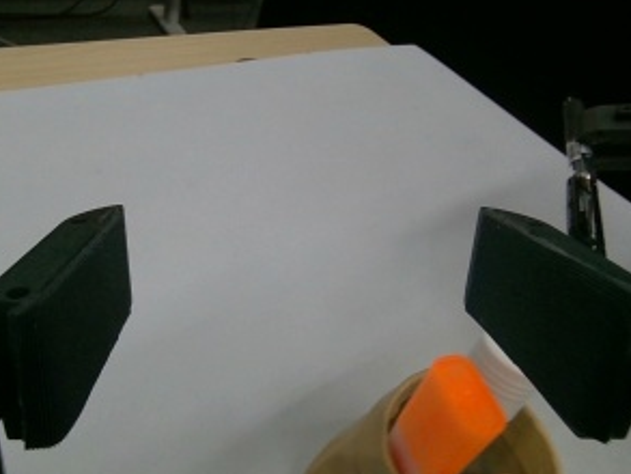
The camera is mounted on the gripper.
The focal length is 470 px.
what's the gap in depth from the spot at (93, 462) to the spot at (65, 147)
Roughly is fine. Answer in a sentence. From the viewpoint, the spot at (65, 147) is farther than the spot at (93, 462) by approximately 120 mm.
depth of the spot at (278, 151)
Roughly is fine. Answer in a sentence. The spot at (278, 151) appears at a camera distance of 397 mm.
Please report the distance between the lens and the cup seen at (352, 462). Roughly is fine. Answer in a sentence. From the lens, the cup seen at (352, 462) is about 187 mm away.
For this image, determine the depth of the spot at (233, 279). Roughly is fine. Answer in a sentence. Relative to the camera, the spot at (233, 279) sits at a depth of 295 mm.
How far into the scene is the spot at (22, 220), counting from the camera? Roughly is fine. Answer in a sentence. The camera sees the spot at (22, 220) at a depth of 272 mm.
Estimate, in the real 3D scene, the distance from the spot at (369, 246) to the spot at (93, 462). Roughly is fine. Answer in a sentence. The Euclidean distance from the spot at (369, 246) to the spot at (93, 462) measures 226 mm.
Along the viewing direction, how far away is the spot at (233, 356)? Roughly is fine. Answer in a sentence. The spot at (233, 356) appears at a camera distance of 260 mm.
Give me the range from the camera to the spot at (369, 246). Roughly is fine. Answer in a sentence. The depth of the spot at (369, 246) is 354 mm.
